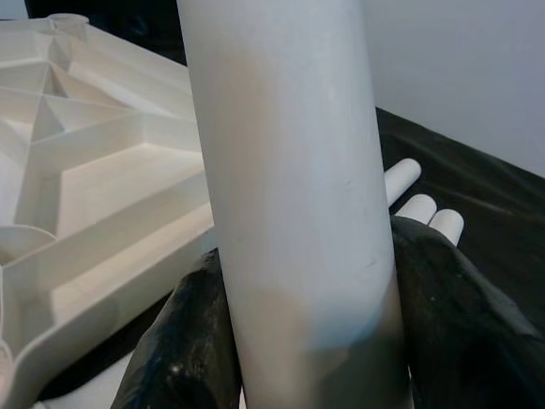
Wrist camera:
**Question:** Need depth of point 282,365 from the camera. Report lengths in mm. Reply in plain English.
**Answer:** Somewhere near 68 mm.

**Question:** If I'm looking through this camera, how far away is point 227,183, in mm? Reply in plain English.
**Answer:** Maybe 68 mm.

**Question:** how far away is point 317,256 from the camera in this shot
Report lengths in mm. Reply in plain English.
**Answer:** Estimated at 65 mm.

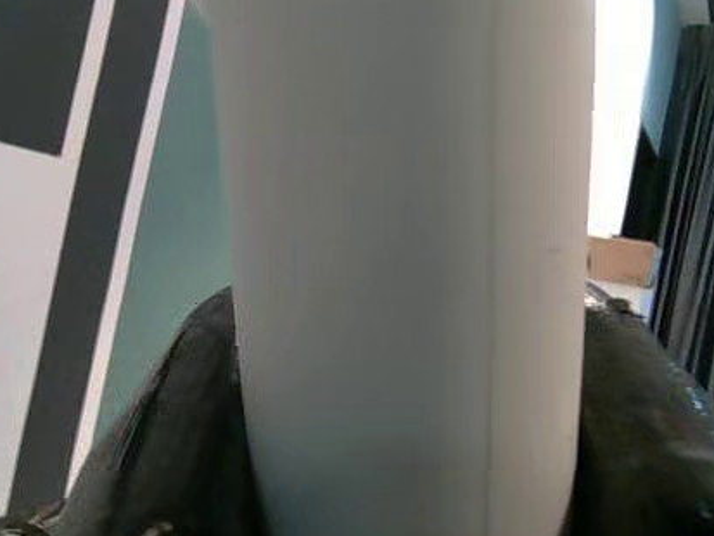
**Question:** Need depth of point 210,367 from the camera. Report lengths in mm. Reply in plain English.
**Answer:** Somewhere near 66 mm.

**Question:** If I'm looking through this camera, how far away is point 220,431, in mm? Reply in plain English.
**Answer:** Maybe 61 mm.

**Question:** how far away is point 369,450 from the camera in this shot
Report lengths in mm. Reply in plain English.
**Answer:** Estimated at 57 mm.

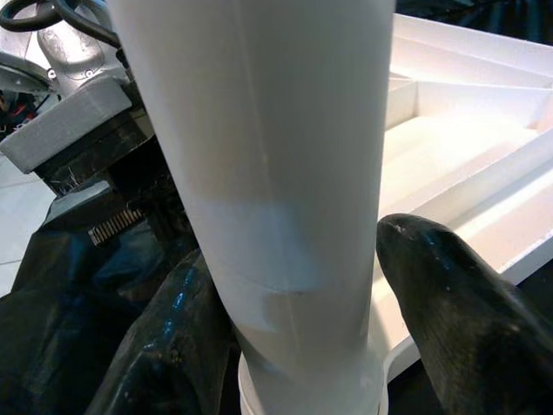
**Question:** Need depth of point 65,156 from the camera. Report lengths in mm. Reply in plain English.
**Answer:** Somewhere near 102 mm.

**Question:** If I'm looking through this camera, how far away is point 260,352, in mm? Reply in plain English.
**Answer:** Maybe 74 mm.

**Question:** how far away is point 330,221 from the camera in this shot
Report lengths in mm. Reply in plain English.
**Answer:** Estimated at 57 mm.

